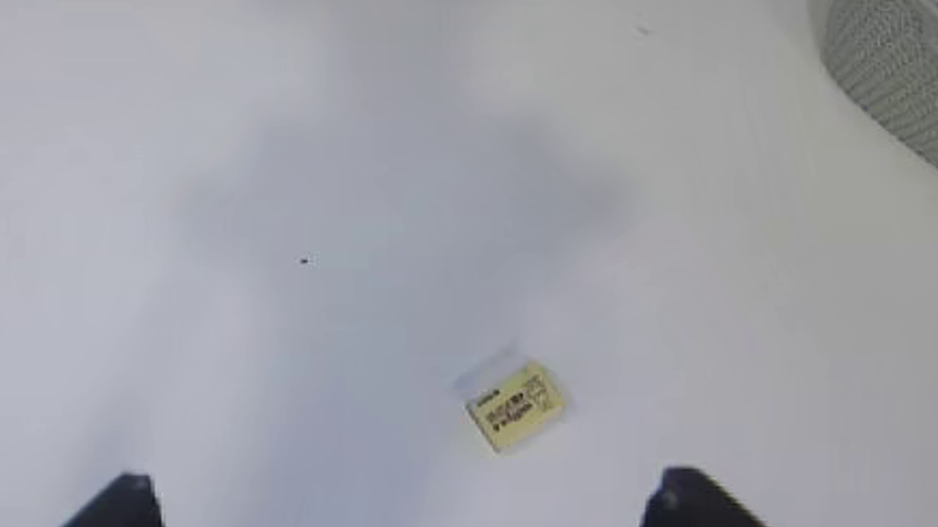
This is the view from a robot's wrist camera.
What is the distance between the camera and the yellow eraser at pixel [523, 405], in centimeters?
41.0
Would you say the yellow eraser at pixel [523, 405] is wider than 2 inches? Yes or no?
no
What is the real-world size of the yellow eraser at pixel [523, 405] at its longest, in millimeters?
34
